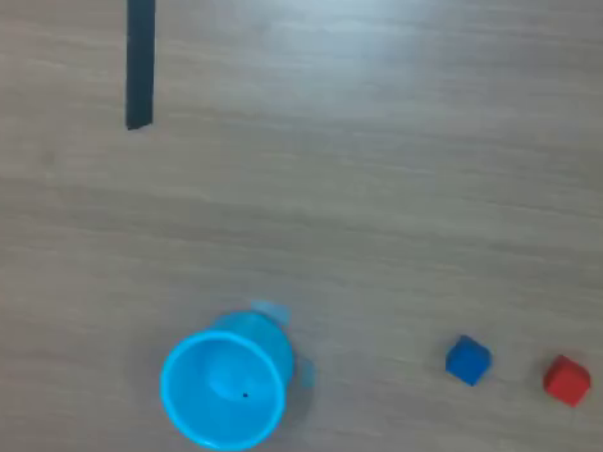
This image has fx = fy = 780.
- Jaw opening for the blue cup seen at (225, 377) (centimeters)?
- 10.8 cm.
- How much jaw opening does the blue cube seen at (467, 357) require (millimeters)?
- 30 mm.
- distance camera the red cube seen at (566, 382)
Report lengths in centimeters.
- 59.8 cm.
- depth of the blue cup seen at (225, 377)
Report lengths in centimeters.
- 67.6 cm.
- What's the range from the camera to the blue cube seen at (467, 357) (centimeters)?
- 60.9 cm.
